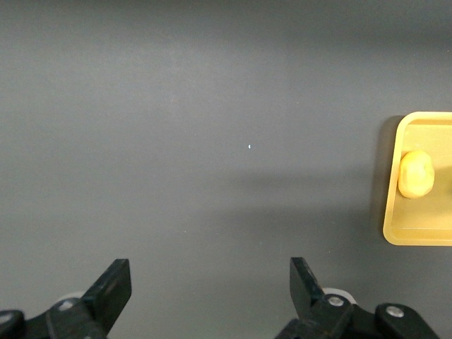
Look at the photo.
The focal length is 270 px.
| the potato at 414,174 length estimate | 8.8 centimeters |
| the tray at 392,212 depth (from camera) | 54.2 centimeters |
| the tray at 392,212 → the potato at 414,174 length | 9.1 centimeters |
